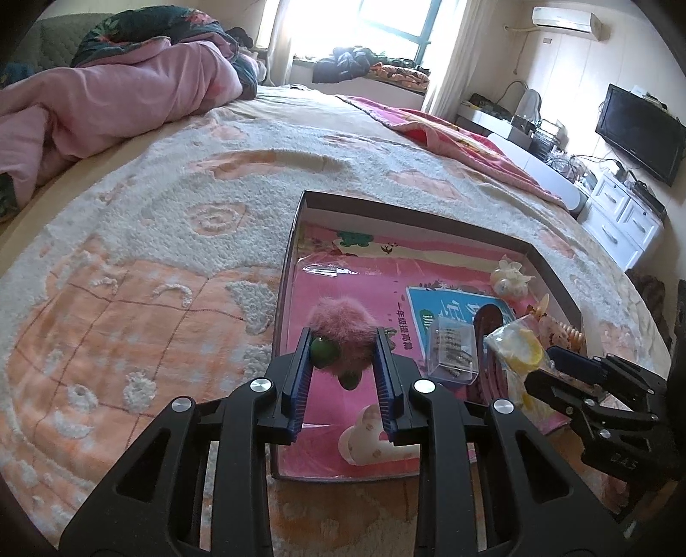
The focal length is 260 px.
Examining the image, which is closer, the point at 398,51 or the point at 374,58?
the point at 374,58

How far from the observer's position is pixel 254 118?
55.0 cm

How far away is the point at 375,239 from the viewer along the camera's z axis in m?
0.264

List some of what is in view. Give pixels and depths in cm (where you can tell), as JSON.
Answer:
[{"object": "pink fluffy pom-pom hair tie", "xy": [343, 319]}, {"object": "shallow cardboard box", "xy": [411, 214], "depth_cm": 26.2}, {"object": "pink quilt", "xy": [107, 103]}]

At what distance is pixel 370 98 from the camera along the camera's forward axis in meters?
2.198

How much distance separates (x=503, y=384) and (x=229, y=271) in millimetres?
223

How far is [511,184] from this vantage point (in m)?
0.696

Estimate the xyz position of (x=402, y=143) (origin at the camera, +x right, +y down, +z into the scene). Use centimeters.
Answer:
(15.5, -32.9, 60.4)

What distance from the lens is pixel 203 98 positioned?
506mm

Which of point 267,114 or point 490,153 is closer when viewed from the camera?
point 267,114

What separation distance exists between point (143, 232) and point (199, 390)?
0.566ft

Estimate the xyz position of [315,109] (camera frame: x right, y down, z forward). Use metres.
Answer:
(-0.090, -0.565, 0.785)

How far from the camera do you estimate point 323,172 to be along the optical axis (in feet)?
1.208

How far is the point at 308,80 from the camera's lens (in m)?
2.025

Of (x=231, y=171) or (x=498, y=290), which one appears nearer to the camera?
(x=498, y=290)

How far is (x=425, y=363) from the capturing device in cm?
16.6

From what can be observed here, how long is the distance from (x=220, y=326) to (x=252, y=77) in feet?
3.401

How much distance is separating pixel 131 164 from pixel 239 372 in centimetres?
37.5
